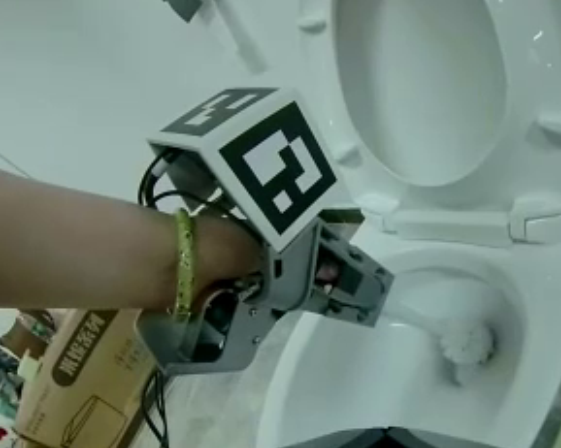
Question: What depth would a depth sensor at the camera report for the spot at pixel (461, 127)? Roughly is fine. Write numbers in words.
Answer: Thirteen inches.

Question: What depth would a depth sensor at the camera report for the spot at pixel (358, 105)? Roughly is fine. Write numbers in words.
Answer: Fifteen inches.

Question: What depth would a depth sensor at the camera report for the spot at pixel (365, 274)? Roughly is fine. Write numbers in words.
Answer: Nine inches.

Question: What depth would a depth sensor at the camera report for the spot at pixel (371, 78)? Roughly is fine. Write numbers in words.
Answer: Fifteen inches.

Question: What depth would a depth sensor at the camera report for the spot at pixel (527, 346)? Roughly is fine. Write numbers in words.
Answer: Eight inches.

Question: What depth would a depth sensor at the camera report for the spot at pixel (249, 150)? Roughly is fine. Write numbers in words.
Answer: Six inches.

